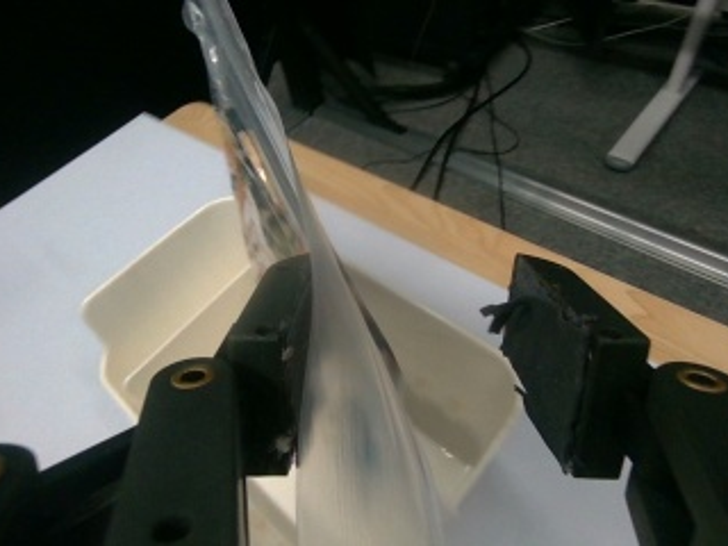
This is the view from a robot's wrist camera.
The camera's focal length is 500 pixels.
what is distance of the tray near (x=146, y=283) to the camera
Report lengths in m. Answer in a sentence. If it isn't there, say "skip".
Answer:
The camera is 0.32 metres from the tray near (x=146, y=283).
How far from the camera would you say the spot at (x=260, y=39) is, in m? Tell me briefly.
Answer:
Approximately 1.44 metres.
